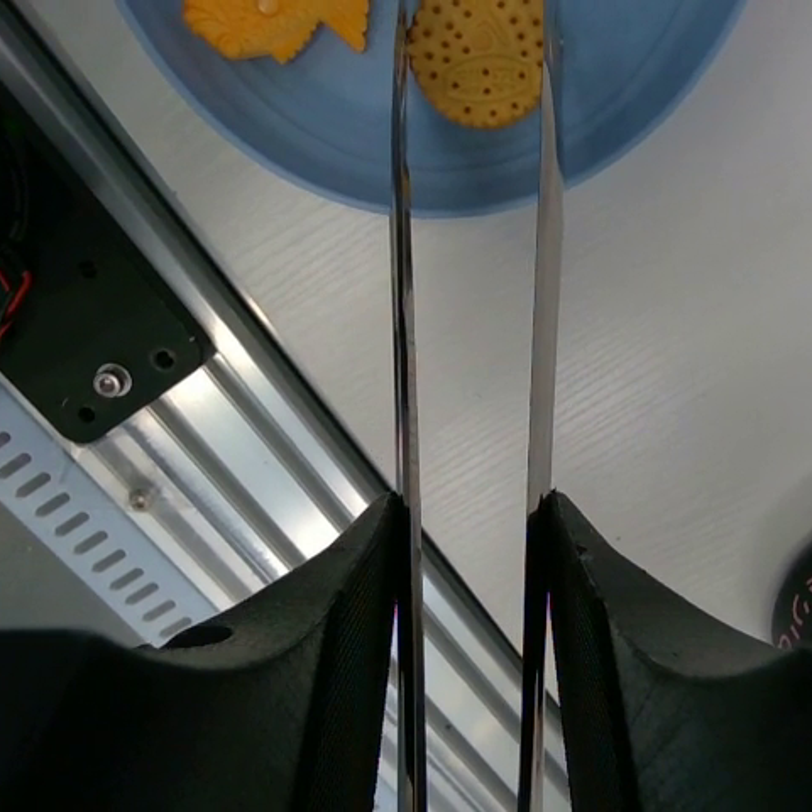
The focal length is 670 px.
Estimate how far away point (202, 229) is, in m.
0.24
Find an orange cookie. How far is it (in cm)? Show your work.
Position in the image: (476, 49)
Opposite edges: (411, 64), (540, 64)
Apparent size = 540 − 411 = 129 px
True size ≈ 4.1 cm
Distance from the camera = focal length × true size / apparent size = 670 × 4.1 / 129 = 21.3 cm
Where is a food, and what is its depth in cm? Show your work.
Position in the image: (242, 29)
Opposite edges: (193, 31), (366, 31)
Apparent size = 366 − 193 = 173 px
True size ≈ 5.2 cm
Distance from the camera = focal length × true size / apparent size = 670 × 5.2 / 173 = 20.1 cm
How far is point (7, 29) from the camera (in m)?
0.21
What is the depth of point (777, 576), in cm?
30.0
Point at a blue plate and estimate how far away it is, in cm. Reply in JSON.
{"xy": [310, 117], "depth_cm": 21.8}
